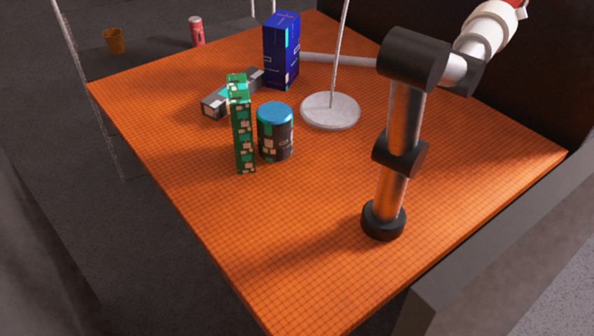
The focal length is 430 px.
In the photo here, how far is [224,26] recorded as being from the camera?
1997 millimetres

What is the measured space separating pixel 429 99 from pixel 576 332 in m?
1.145

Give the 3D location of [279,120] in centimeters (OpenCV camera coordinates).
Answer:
(-3.5, -9.3, 82.9)

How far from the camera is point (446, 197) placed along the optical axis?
33.12 inches

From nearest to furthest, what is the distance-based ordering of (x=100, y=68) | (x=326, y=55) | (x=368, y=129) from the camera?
(x=368, y=129), (x=326, y=55), (x=100, y=68)

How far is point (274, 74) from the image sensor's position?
1063mm

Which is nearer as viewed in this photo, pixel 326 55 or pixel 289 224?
pixel 289 224

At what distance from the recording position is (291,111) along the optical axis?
850 millimetres

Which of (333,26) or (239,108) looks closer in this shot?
(239,108)

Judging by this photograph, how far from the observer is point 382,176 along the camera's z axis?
686 millimetres

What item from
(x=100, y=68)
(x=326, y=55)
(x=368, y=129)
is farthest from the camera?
(x=100, y=68)

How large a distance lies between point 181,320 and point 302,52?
3.477 feet

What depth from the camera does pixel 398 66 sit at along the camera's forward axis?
1.627 ft

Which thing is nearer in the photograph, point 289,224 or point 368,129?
point 289,224

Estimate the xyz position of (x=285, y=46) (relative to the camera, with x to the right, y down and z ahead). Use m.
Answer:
(-0.027, -0.284, 0.996)

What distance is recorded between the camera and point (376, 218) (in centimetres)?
75.1

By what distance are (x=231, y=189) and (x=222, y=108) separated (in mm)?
236

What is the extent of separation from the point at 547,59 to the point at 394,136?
0.547 m

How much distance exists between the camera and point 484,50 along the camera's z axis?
676 millimetres

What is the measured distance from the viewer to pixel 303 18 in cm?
137.9

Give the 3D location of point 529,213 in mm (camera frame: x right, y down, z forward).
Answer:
(163, 32, 299)

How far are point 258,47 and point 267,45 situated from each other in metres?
0.240

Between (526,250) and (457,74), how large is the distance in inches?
12.28
